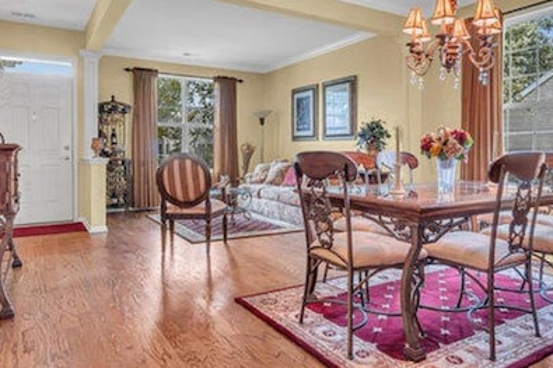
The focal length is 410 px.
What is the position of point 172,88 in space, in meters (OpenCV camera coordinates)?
(-1.86, -1.73, 7.35)

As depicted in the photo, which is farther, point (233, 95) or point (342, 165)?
point (233, 95)

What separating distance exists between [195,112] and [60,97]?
263cm

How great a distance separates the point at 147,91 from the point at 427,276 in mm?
5341

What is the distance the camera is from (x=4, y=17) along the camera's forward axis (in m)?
4.62

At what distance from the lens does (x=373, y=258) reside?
210 cm

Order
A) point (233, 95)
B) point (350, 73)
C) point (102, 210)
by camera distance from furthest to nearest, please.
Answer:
point (233, 95) > point (350, 73) > point (102, 210)

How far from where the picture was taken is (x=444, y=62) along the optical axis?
2.75 metres

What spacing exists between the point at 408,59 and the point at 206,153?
16.7ft

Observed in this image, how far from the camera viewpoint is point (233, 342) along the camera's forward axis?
7.23ft

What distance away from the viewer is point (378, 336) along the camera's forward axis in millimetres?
2237

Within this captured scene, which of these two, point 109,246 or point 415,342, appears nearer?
point 415,342

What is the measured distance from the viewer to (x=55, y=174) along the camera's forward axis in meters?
5.34

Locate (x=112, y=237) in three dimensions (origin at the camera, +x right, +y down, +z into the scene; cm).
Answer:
(-184, 58, 474)

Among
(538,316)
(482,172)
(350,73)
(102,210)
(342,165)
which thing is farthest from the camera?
(350,73)

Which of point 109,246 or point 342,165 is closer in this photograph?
point 342,165

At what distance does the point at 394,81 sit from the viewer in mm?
5130

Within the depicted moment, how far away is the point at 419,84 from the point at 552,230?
2503mm

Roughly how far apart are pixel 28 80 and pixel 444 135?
4913mm

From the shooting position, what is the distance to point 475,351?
81.0 inches

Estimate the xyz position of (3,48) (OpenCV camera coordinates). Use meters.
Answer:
(-3.17, -1.59, 4.74)

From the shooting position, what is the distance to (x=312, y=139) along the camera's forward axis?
6837 mm

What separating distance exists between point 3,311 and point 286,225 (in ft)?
11.0
